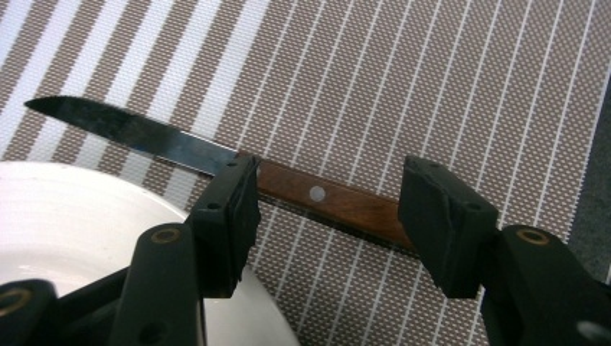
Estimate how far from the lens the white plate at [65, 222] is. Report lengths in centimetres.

Maybe 10.9 centimetres.

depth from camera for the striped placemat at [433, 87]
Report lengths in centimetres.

The striped placemat at [433, 87] sits about 14.0 centimetres away.

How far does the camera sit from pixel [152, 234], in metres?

It's 0.066 metres away.

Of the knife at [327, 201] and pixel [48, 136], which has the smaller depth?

It's the knife at [327, 201].

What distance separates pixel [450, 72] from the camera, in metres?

I'd say 0.141 metres.

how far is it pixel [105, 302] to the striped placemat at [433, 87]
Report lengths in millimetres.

approx 140 millimetres

